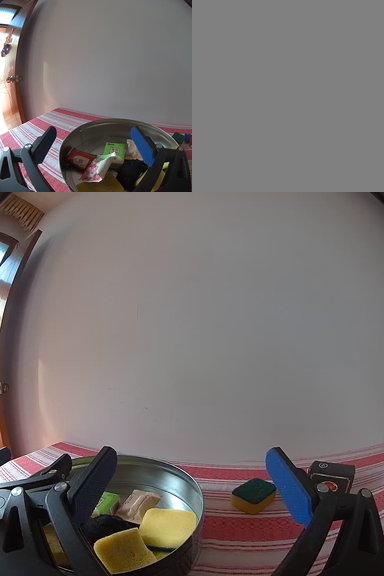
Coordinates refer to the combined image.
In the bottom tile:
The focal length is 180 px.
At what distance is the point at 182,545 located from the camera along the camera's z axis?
4.35 inches

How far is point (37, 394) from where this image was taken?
0.528 m

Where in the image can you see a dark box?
(334, 474)

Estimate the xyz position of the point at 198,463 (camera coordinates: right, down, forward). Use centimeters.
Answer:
(1.7, 20.0, 43.0)

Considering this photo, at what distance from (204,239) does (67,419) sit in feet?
2.335

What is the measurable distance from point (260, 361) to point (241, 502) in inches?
11.92

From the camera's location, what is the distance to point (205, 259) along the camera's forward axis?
1.364 feet

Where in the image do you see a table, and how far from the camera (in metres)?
(247, 546), 0.144 metres

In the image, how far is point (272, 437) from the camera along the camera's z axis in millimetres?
400

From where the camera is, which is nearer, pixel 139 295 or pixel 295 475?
pixel 295 475

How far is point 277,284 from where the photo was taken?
1.276 feet

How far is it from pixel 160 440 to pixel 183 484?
21.5 centimetres

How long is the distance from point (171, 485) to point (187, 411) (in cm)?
20.1

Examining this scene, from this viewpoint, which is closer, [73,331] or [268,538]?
[268,538]

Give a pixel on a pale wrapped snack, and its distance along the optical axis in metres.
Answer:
[137,503], 0.210 metres

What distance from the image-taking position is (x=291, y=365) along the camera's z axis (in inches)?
15.36

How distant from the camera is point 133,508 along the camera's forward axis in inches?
7.93

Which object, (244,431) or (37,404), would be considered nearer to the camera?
(244,431)

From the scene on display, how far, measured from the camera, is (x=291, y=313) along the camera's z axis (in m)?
0.386

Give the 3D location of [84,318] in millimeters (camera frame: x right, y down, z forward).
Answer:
(-341, -215, 482)
